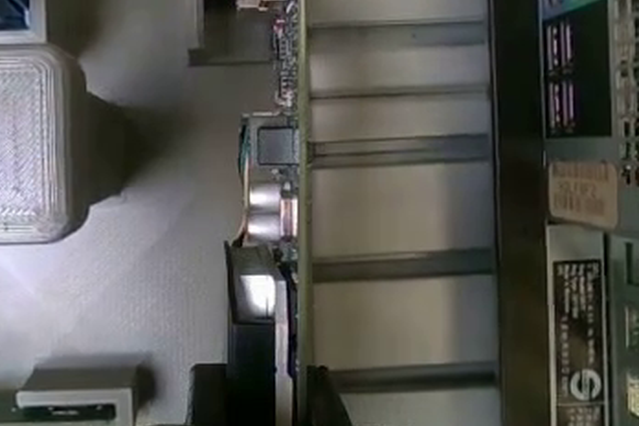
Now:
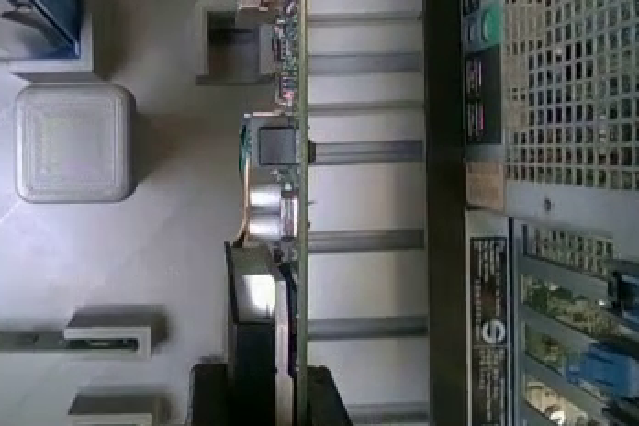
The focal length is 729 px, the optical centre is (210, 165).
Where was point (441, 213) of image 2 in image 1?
[514, 229]
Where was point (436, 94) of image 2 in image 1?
[504, 73]
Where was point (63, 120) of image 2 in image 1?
out of view
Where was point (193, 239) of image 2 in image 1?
[188, 268]
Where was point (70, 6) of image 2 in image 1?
out of view
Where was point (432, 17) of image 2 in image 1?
out of view
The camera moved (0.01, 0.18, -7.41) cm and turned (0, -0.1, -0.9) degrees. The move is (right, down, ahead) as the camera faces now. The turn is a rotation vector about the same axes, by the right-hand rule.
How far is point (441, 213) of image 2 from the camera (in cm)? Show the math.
In image 1: (514, 229)
Lens distortion: small
Without the rotation = (514, 229) rotated by (0, 0.1, 0.9) degrees = (514, 234)
Shift in x = 514 - 441 = 73 px
Pixels from centre = 514 - 210 = 304 px
Depth = (focal length * move right - pixels from centre * move ahead) / shift = (729 * 0.01 - 304 * (-7.41)) / 73 = (7.29 - (-2252.64)) / 73 = 2259.93 / 73 = 31.0 cm
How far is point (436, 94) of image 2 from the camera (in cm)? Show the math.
In image 1: (504, 73)
Lens distortion: small
Without the rotation = (504, 73) rotated by (0, 0.1, 0.9) degrees = (507, 78)
Shift in x = 507 - 436 = 71 px
Pixels from centre = 507 - 210 = 297 px
Depth = (focal length * move right - pixels from centre * move ahead) / shift = (729 * 0.01 - 297 * (-7.41)) / 71 = (7.29 - (-2200.77)) / 71 = 2208.06 / 71 = 31.1 cm
